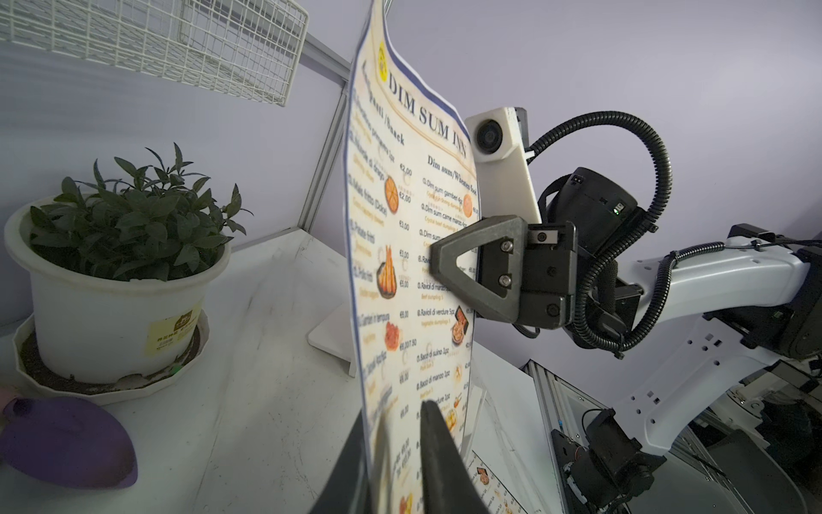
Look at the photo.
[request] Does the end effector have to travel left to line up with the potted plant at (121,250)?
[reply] Yep
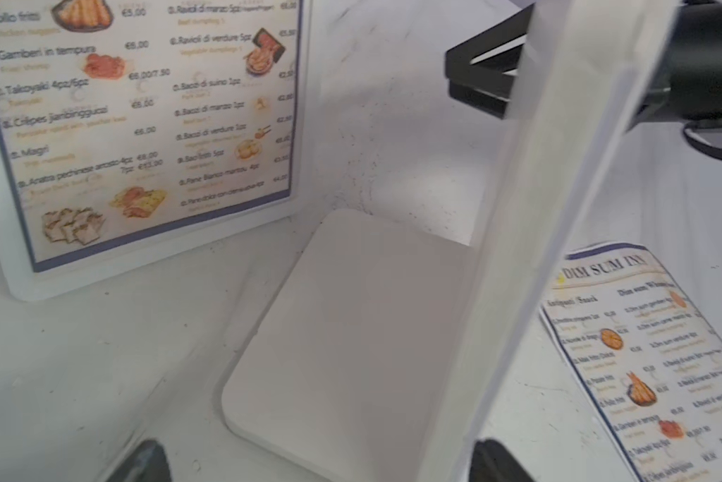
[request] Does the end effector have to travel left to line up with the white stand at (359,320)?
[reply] Nope
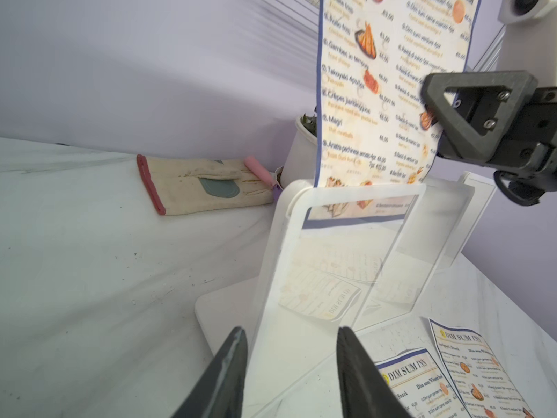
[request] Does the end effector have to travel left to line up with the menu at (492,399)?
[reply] Nope
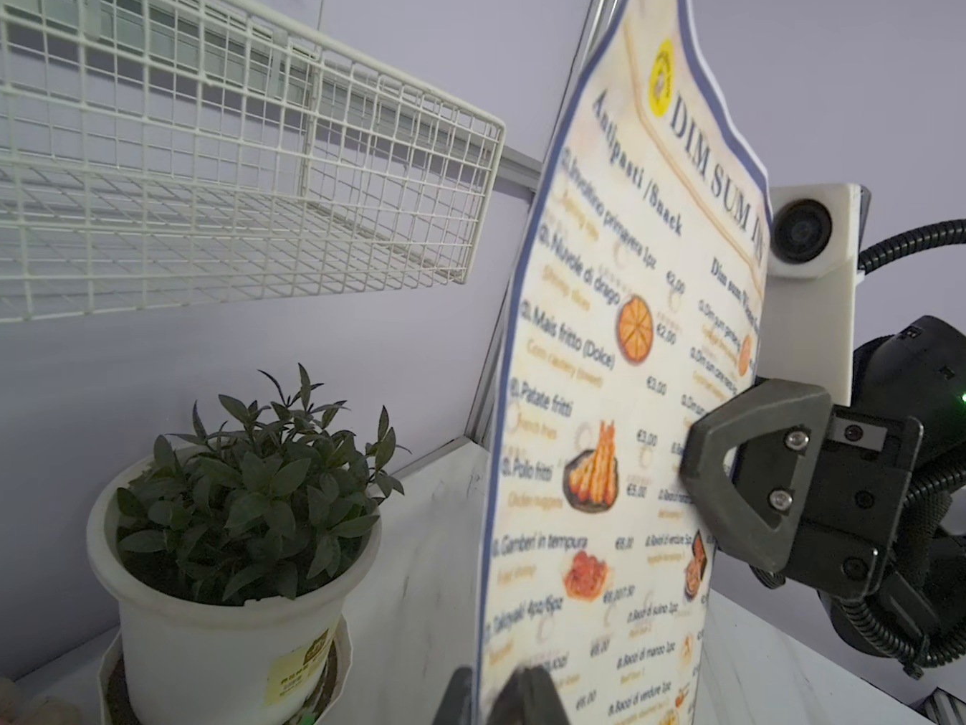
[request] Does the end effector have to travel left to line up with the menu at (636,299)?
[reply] Nope
